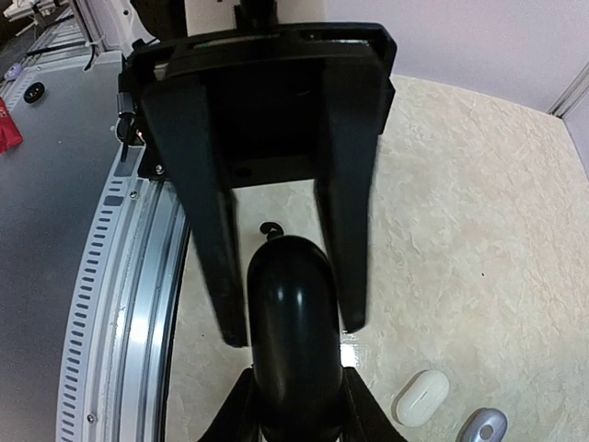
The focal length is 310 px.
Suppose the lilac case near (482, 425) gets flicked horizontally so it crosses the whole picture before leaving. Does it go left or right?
left
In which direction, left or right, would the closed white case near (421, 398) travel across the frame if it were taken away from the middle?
right
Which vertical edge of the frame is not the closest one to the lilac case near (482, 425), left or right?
left
